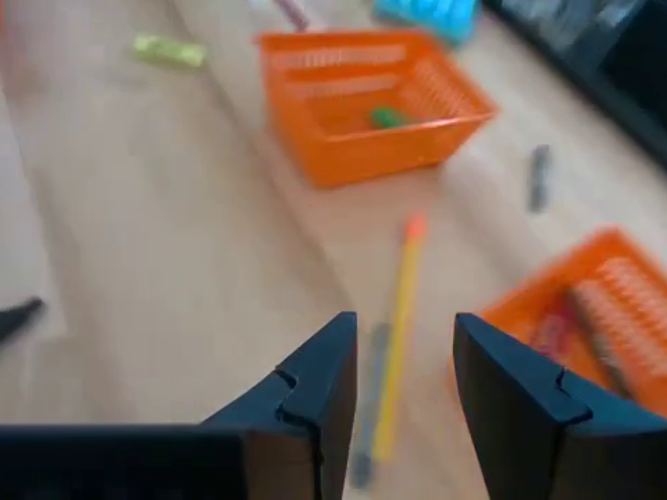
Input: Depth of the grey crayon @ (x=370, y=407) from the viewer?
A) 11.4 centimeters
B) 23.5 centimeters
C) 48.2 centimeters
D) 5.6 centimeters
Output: B)
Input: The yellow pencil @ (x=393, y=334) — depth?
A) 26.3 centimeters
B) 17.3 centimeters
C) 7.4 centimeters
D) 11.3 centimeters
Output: A)
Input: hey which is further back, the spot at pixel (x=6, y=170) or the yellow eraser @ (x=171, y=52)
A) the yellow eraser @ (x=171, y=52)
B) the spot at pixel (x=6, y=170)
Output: A)
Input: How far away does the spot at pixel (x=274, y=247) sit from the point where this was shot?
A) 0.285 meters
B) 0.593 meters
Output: A)
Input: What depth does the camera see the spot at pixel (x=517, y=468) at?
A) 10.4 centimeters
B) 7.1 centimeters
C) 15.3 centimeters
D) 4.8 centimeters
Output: B)
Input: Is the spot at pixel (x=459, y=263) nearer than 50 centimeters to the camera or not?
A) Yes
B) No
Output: A)
